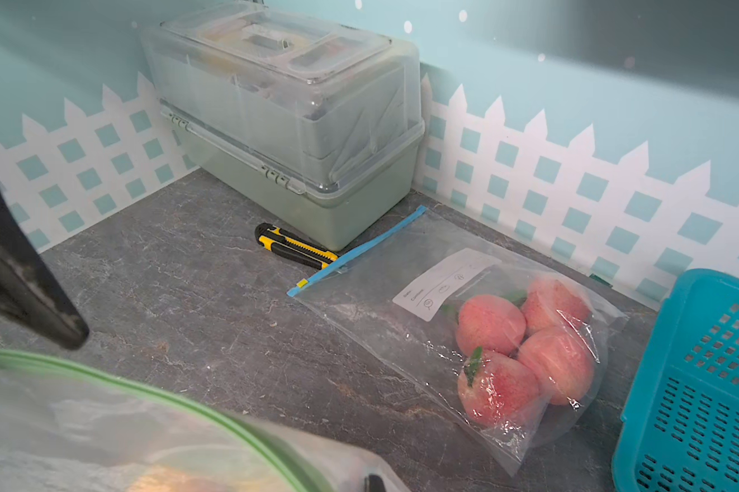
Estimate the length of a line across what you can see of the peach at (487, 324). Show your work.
Physical size ≈ 7.0 cm
Edge pixels: (458, 325), (525, 324)
Size in the image = √((525 − 458)² + (325 − 324)²) = 67 px
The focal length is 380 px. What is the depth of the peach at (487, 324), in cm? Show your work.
Distance from the camera = focal length × physical size / size in the image = 380 × 7.0 / 67 = 39.7 cm
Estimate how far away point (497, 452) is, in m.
0.374
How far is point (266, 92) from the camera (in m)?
0.450
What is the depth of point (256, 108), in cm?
47.4
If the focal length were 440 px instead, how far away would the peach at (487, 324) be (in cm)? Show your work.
Distance from the camera = focal length × physical size / size in the image = 440 × 7.0 / 67 = 46.0 cm
